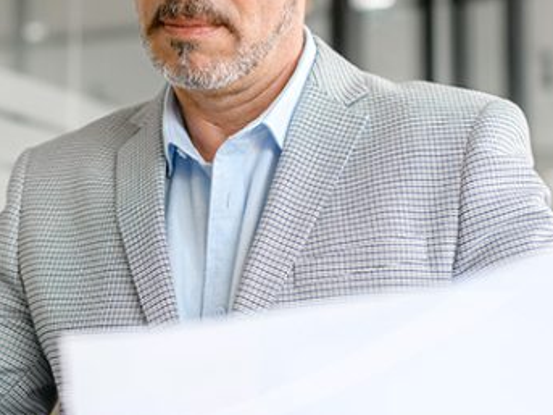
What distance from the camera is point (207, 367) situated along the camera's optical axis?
71cm

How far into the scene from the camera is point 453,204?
1607 millimetres

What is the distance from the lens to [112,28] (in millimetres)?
4749

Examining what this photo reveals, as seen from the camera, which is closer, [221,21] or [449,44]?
[221,21]

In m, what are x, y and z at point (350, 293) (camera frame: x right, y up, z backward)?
(0.08, -0.09, -1.58)

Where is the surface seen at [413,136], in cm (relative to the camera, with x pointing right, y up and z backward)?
(15, 8, -164)

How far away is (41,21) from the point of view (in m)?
4.36

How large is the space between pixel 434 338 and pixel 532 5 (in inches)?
261

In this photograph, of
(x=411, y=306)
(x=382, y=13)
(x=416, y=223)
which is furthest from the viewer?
(x=382, y=13)

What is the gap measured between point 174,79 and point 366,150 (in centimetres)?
24

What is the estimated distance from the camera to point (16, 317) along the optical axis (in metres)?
1.70

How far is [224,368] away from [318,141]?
3.19 ft

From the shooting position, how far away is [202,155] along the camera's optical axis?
1.80 meters

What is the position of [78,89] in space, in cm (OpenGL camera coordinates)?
(-60, 36, -457)

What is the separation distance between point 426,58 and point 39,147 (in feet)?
17.9

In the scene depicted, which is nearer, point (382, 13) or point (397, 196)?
point (397, 196)

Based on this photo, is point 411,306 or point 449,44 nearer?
point 411,306

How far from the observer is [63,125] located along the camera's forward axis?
176 inches

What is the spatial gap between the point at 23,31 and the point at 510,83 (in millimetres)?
3403

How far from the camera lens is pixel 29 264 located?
170 cm

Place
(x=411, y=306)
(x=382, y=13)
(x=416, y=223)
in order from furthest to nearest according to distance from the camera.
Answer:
(x=382, y=13), (x=416, y=223), (x=411, y=306)

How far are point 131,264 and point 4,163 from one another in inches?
102

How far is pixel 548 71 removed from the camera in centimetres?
705
